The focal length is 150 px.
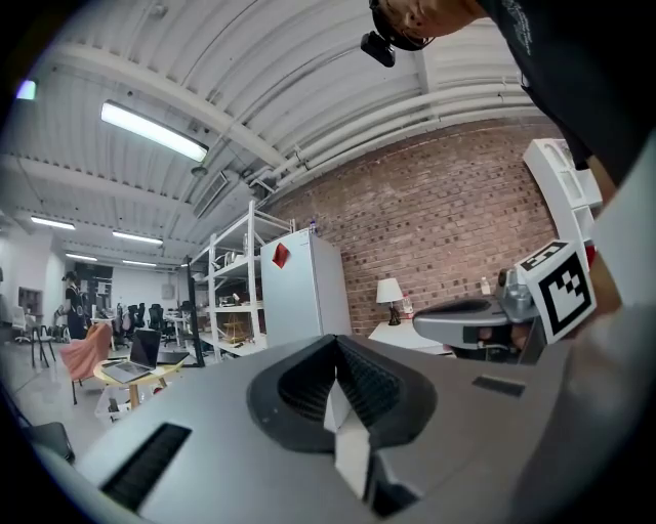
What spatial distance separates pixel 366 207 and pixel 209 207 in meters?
2.425

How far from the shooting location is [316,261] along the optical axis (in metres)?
1.038

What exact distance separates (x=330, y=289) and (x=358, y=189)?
1093 millimetres

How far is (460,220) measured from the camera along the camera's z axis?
41.33 inches

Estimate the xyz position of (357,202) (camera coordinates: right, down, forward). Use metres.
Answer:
(0.282, -0.607, 1.534)

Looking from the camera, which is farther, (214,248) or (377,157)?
(214,248)

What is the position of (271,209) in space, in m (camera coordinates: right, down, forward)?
(-0.900, -0.782, 2.210)

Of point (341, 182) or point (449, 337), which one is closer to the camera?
point (449, 337)

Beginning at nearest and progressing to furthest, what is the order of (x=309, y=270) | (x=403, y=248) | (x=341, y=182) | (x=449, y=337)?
(x=449, y=337) → (x=309, y=270) → (x=403, y=248) → (x=341, y=182)

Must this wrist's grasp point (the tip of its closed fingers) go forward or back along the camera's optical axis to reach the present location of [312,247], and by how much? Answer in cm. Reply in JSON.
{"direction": "forward", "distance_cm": 92.4}

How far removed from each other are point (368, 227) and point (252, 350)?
158.4 cm

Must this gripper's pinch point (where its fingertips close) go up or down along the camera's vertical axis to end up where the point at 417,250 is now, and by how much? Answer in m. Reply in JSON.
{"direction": "up", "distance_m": 0.139}

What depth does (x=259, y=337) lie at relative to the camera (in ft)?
3.550

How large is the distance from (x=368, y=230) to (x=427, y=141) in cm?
118.4

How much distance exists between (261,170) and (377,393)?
2.259 metres

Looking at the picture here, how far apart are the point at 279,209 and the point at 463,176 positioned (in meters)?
2.229

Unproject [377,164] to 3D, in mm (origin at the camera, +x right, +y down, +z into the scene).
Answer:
(513, -1039, 1468)

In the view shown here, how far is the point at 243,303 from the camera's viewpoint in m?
1.274

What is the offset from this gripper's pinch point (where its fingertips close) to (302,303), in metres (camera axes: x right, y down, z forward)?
(-0.184, 0.227, 0.859)

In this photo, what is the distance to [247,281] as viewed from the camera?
2081 mm

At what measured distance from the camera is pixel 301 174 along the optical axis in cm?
169.9

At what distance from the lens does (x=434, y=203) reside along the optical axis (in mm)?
1171

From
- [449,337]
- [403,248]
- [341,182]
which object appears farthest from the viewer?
[341,182]

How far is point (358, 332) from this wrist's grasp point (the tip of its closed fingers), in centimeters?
142.7

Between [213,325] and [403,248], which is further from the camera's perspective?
[213,325]

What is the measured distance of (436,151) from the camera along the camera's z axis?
1.172 meters

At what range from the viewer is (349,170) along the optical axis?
1633 millimetres
